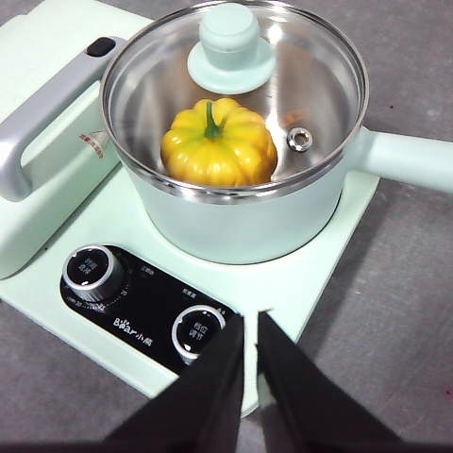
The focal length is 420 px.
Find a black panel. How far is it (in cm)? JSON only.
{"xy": [142, 316], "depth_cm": 27.4}
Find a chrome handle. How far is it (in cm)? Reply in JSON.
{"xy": [29, 132], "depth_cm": 26.8}
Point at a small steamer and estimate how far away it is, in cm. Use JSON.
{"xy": [242, 217], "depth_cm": 23.6}
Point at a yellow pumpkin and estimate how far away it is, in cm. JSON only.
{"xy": [219, 143], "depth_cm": 28.0}
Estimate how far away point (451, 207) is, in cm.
37.3
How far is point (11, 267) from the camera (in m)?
0.29
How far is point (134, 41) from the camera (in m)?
0.26
